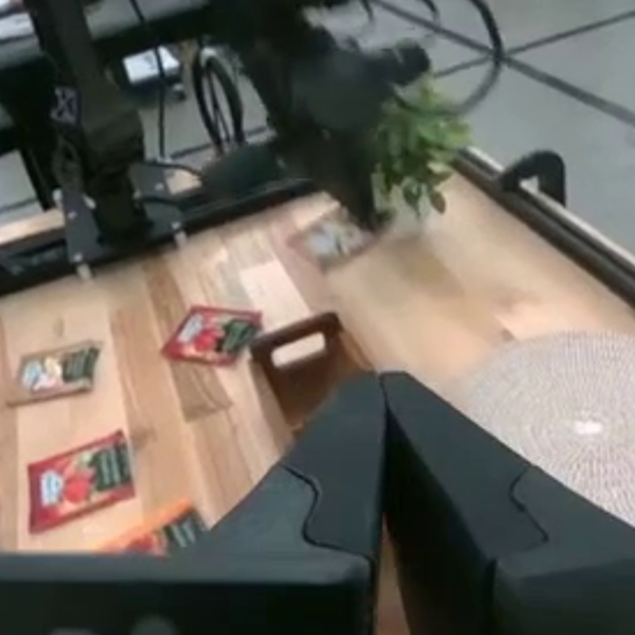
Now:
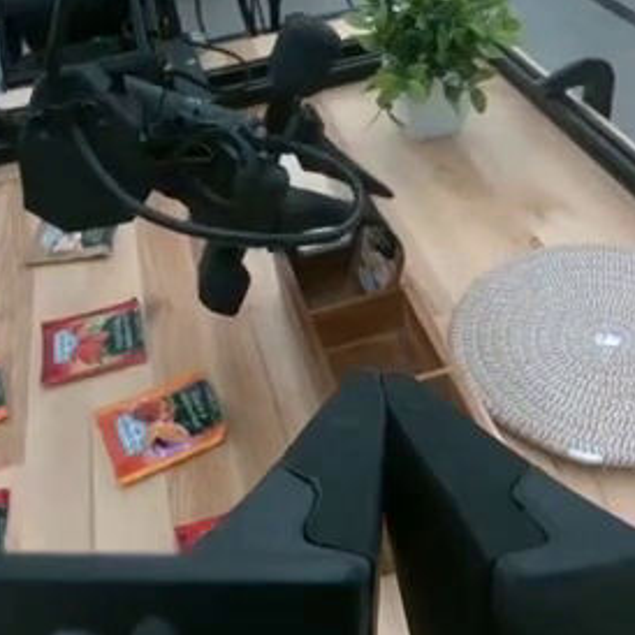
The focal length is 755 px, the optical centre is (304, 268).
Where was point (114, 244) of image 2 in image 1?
[96, 376]
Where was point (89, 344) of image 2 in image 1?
[76, 482]
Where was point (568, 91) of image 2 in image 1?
[524, 183]
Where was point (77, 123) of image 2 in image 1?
moved
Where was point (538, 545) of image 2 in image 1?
on the gripper
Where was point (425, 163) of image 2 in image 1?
[392, 268]
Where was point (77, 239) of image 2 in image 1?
[58, 374]
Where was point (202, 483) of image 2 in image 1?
hidden
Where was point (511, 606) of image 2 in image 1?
on the gripper
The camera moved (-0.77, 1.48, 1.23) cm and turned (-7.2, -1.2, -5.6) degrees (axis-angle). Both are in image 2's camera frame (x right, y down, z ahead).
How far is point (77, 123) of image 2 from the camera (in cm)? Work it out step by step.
Match in image 1: it moved, so can't triangulate
Depth by eye ≈ 34.6 cm
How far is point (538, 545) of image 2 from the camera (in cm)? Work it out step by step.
Match in image 1: it moves with the camera, so can't triangulate
Depth by eye ≈ 5.9 cm
